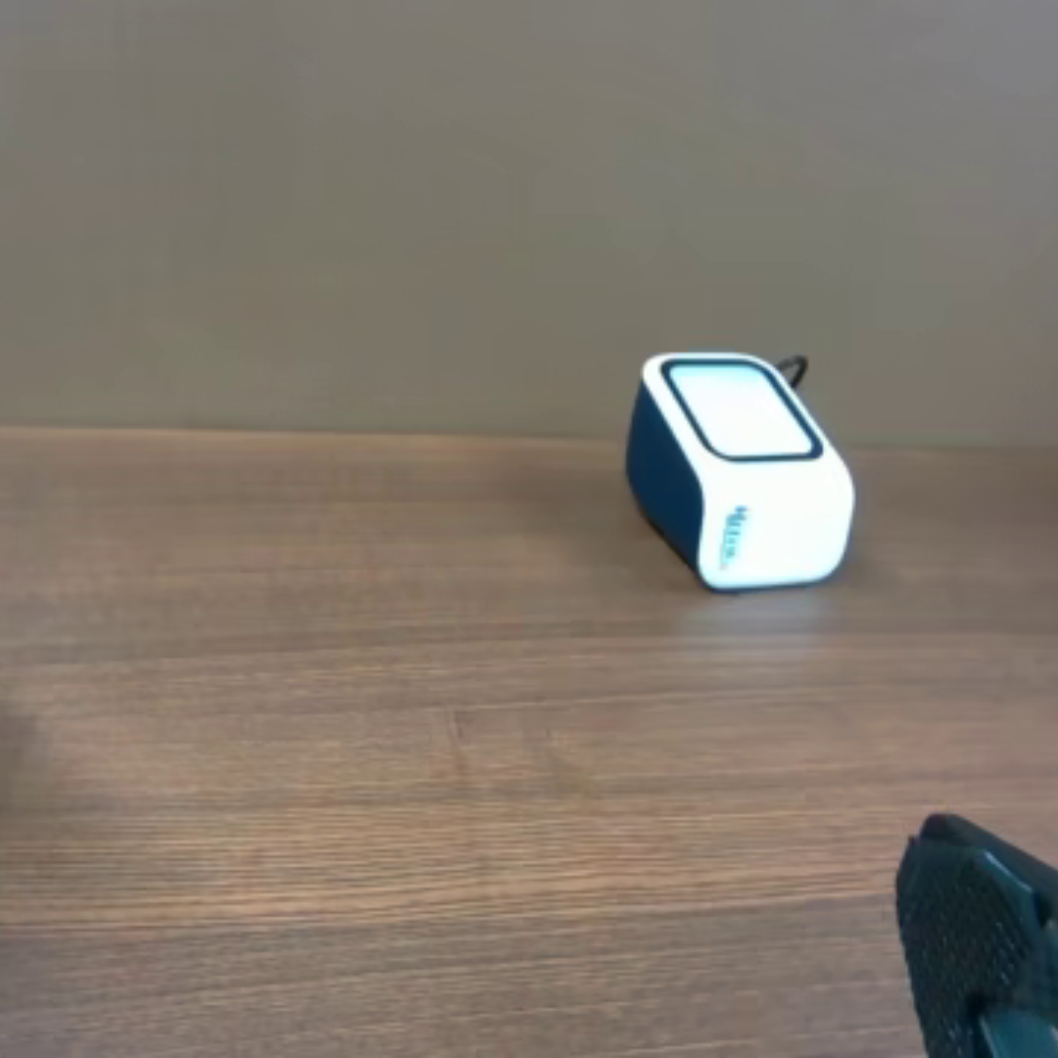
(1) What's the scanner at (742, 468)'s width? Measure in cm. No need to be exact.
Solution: Approx. 12 centimetres
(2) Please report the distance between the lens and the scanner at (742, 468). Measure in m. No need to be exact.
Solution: Approx. 0.48 metres
